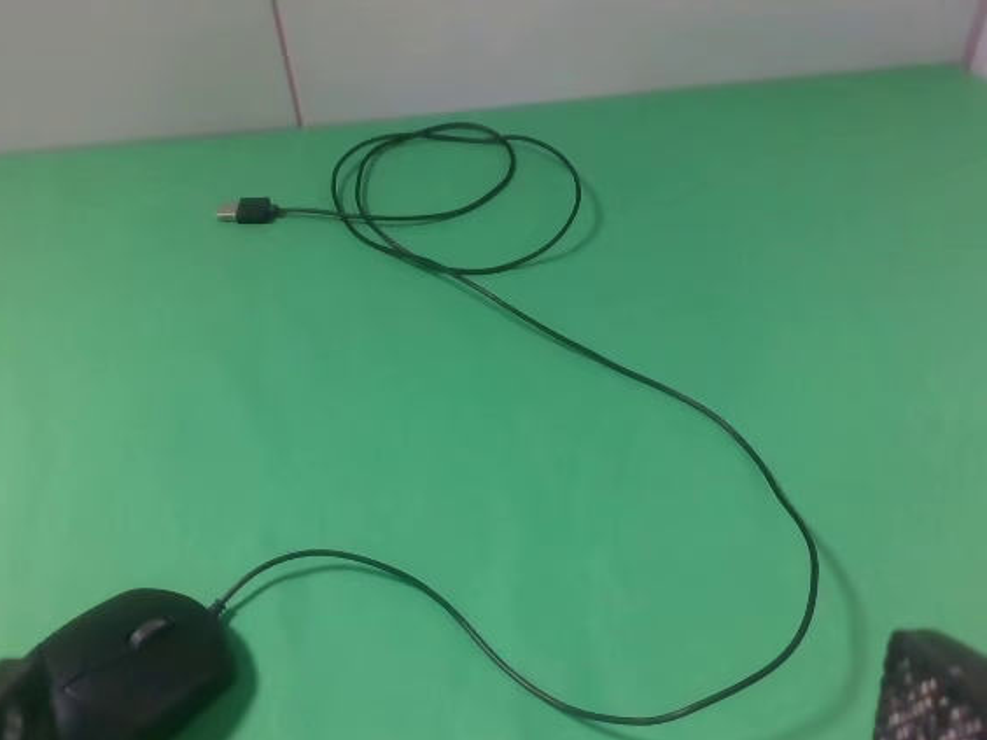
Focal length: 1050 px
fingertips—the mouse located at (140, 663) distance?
Approx. 0.292 metres
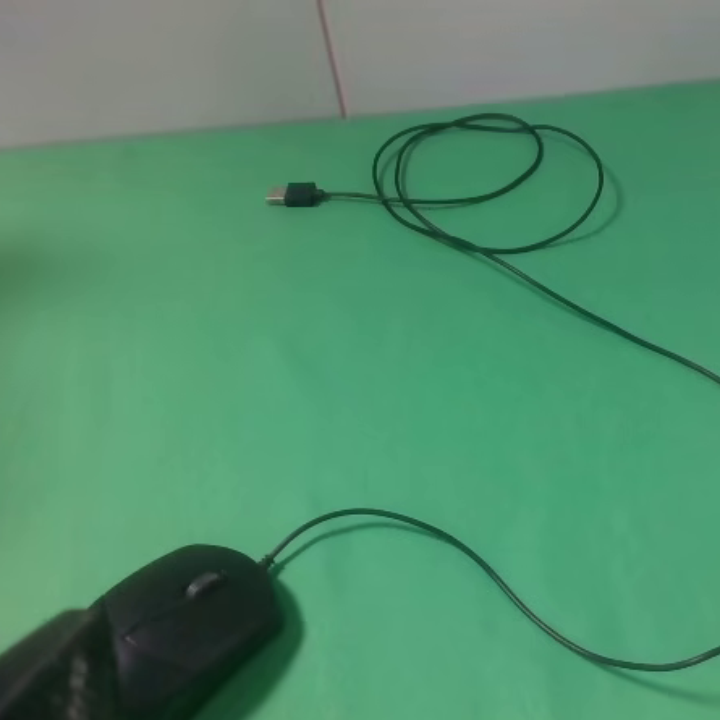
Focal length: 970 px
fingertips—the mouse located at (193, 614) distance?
Approx. 0.292 metres
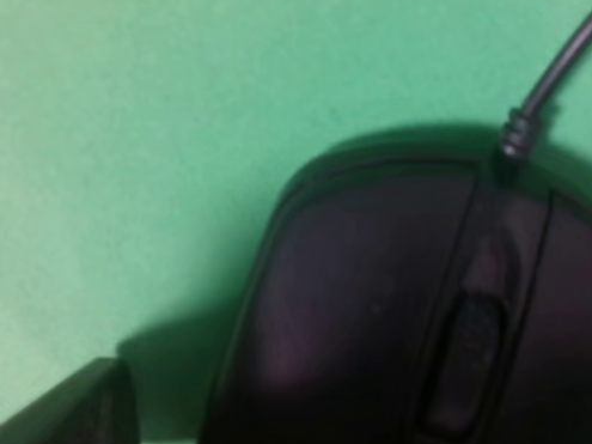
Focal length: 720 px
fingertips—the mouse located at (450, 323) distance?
Approx. 0.029 metres
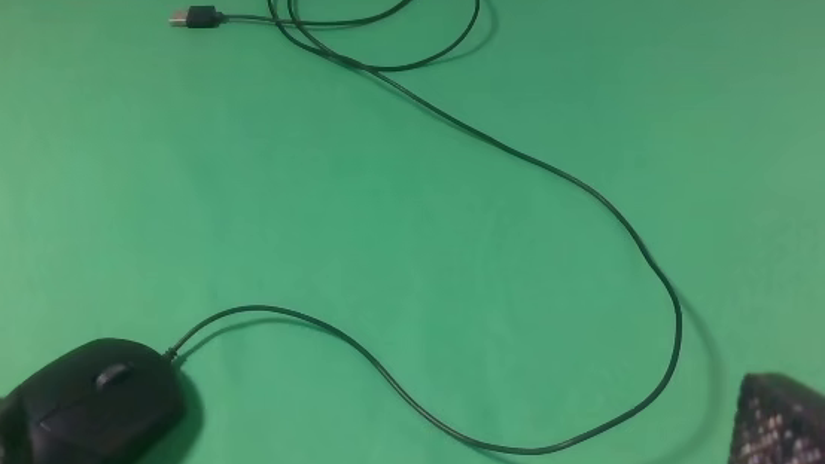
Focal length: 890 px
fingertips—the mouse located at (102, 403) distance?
Approx. 0.291 metres
